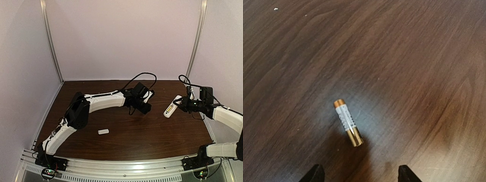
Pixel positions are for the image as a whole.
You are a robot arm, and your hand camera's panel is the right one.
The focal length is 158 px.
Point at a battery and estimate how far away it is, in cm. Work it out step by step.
Pixel: (348, 122)
Endpoints: (337, 100), (359, 145)
Size in pixels = sqrt((359 - 337)**2 + (145 - 100)**2) = 50 px
Actual size ~ 4.3 cm
Distance = focal length * actual size / size in pixels = 158 * 4.3 / 50 = 13.6 cm
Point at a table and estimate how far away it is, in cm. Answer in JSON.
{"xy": [430, 44], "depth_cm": 16.9}
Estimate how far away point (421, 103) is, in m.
0.147
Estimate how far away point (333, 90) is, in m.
0.148
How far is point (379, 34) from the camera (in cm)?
16.9
